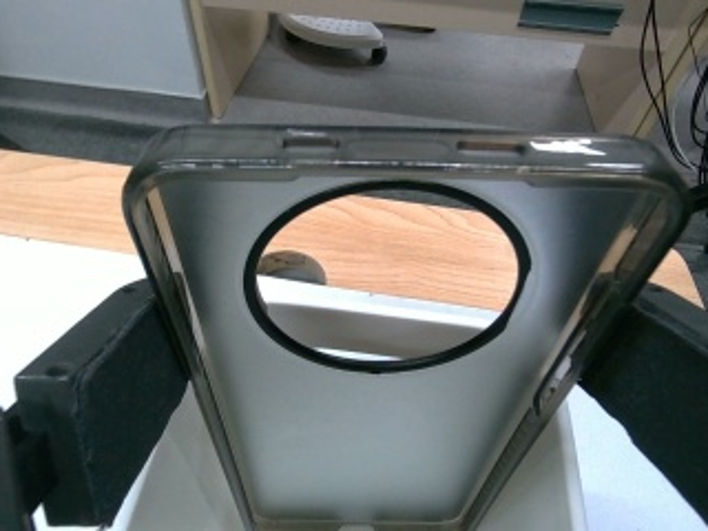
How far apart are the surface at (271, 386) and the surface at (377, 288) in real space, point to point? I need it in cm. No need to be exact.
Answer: 18 cm.
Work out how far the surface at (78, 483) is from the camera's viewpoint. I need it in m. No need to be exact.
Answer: 0.06 m.
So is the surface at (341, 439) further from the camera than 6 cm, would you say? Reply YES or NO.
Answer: YES.
